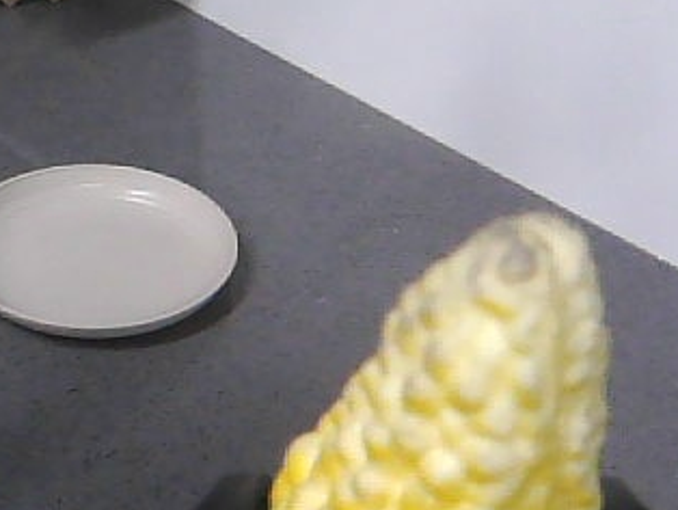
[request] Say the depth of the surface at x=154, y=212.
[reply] about 87.7 cm
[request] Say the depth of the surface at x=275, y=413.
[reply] about 72.3 cm
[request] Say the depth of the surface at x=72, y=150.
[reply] about 95.3 cm
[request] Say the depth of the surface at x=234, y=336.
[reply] about 78.2 cm
